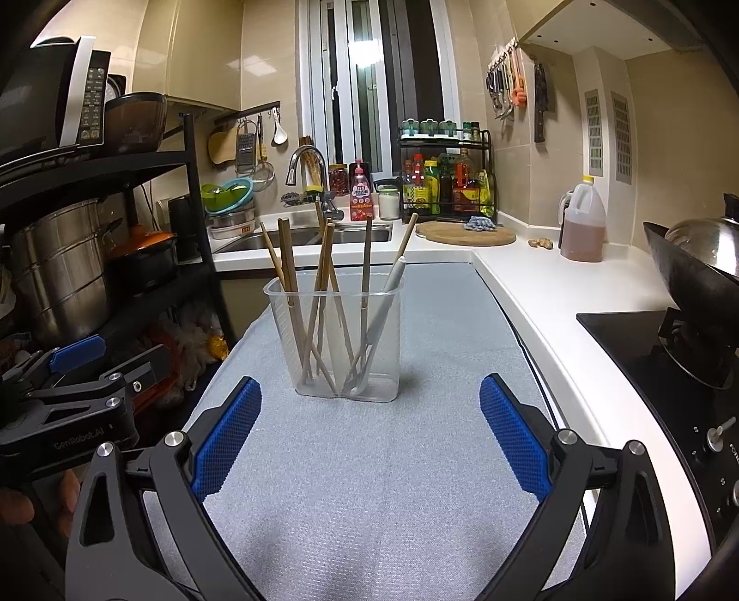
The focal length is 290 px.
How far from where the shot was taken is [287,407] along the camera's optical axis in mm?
341

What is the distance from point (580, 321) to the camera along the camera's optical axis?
0.366m

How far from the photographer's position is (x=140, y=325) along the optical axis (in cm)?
51.5

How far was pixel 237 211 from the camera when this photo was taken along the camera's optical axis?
1147 millimetres

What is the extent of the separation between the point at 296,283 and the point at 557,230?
2.838ft

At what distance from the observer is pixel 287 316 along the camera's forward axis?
0.312 meters

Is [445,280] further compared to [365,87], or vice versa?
[365,87]

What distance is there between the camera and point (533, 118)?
24.82 inches

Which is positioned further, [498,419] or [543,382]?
[543,382]

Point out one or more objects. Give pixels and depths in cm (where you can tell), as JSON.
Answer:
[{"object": "clear holder", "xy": [340, 333]}, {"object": "grey-handled fork", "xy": [381, 319], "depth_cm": 30.2}]

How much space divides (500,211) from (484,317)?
0.753m

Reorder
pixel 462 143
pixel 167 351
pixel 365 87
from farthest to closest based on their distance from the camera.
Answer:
pixel 365 87
pixel 462 143
pixel 167 351

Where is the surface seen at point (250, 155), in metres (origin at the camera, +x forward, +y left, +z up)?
(1.191, 0.594, 0.735)

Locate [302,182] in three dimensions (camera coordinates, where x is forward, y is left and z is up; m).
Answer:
(1.225, 0.316, 0.566)

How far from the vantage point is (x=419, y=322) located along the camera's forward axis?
0.508 metres

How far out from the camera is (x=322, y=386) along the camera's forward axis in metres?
0.350

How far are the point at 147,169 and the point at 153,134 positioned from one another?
118 millimetres

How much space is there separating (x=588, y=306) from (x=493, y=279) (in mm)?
218
